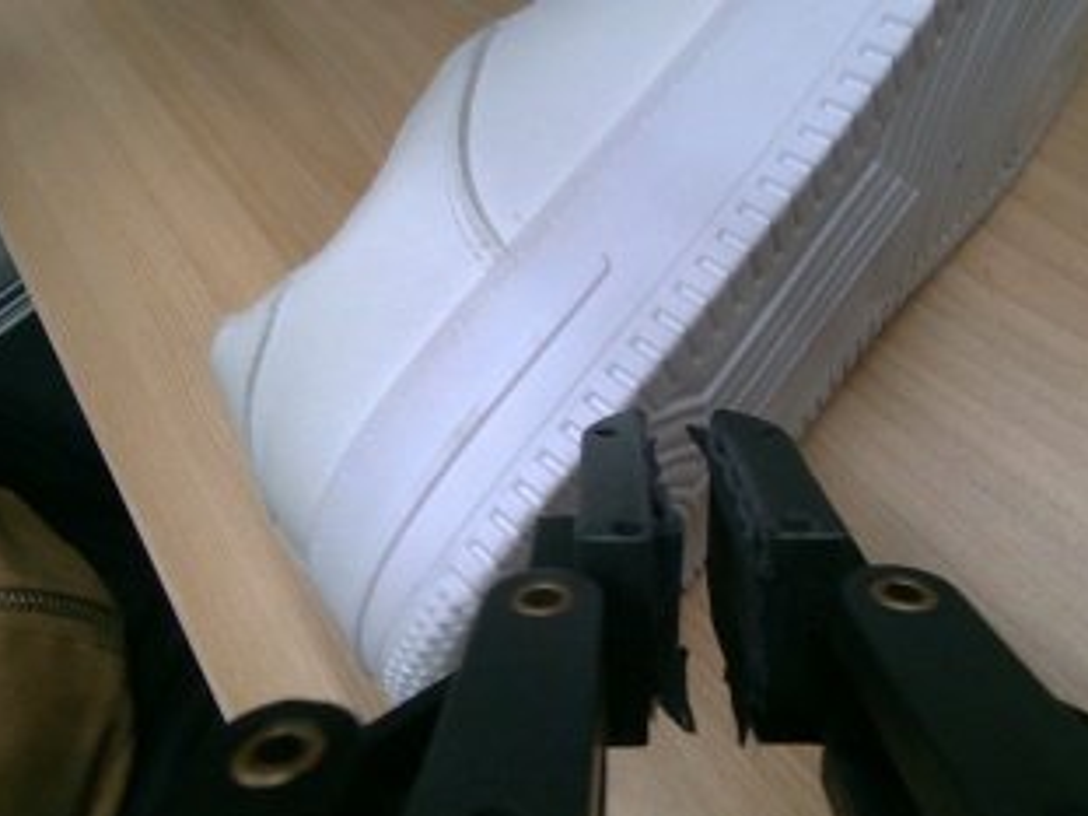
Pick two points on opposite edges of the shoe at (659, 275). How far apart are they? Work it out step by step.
Actual size ≈ 10.1 cm
Edge pixels: (435, 85), (817, 408)
Size in the image = √((817 − 435)² + (408 − 85)²) = 500 px
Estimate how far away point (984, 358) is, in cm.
18.3
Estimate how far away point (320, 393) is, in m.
0.13
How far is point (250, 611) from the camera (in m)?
0.20
